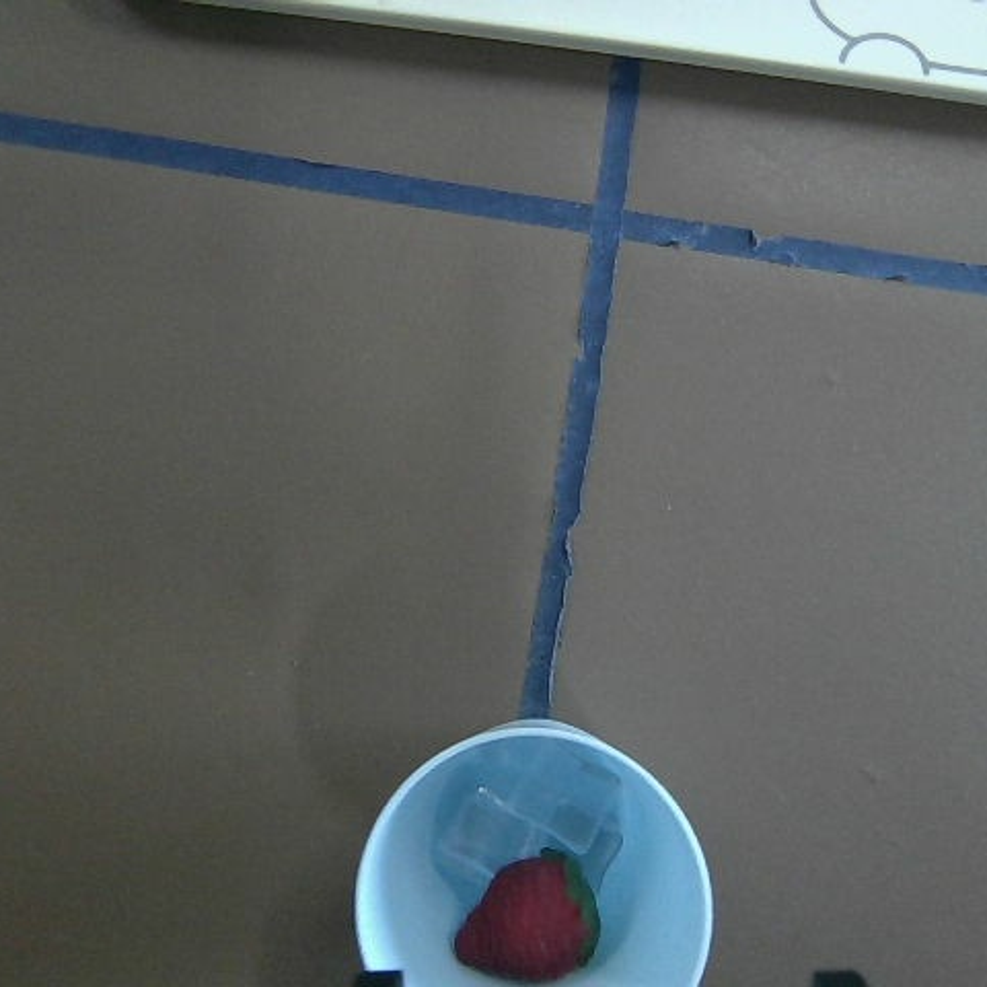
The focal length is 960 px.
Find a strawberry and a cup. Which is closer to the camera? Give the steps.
Strawberry: at (531, 918), depth: about 25.8 cm
Cup: at (385, 887), depth: about 23.4 cm
Depths: 23.4 < 25.8
Answer: cup
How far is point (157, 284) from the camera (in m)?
0.303
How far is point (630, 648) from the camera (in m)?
0.297
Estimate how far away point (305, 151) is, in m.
0.311
